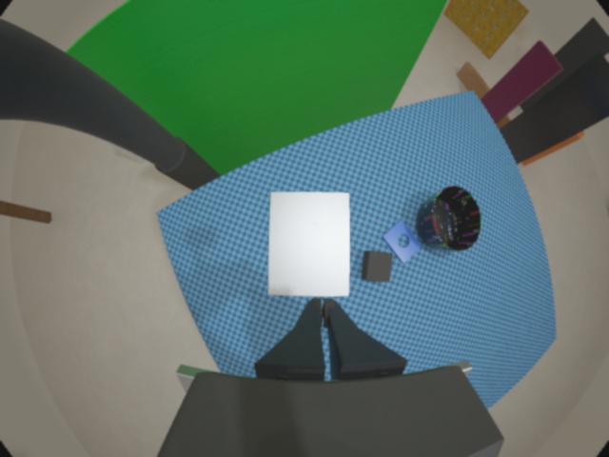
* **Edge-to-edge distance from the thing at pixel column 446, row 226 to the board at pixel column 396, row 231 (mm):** 10
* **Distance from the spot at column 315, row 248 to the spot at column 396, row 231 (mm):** 158
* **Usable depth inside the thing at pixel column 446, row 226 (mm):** 76
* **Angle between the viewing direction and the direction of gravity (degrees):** 7
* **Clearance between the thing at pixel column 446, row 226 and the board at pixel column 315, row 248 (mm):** 137
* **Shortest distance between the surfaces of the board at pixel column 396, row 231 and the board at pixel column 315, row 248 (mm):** 64
